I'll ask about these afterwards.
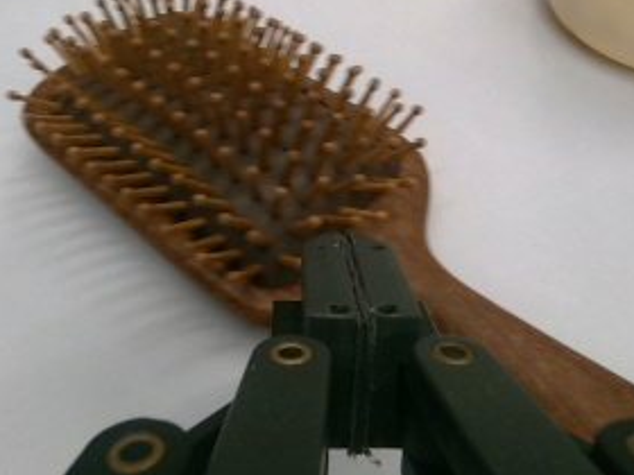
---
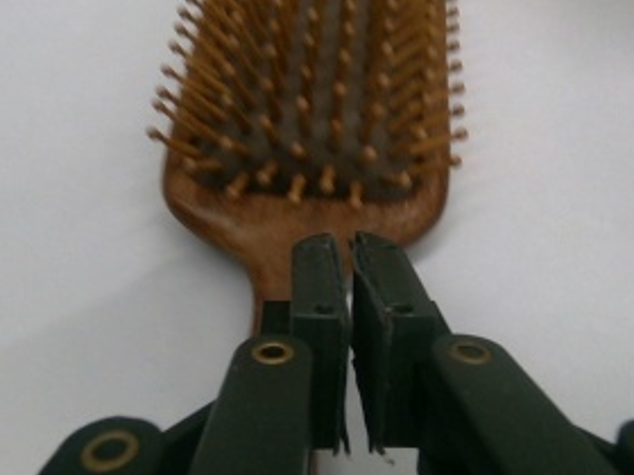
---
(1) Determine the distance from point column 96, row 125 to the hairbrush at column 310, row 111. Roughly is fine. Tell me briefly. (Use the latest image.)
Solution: 87 mm or so.
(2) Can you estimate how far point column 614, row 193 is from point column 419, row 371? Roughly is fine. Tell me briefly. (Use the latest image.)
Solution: About 118 mm apart.
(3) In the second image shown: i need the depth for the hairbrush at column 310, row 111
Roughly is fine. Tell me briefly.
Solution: I'd estimate 120 mm.
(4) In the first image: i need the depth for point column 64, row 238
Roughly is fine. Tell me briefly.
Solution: The depth is 151 mm.
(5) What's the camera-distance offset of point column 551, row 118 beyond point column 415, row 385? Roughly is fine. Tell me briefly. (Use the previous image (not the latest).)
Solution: Point column 551, row 118 sits 126 mm further back.
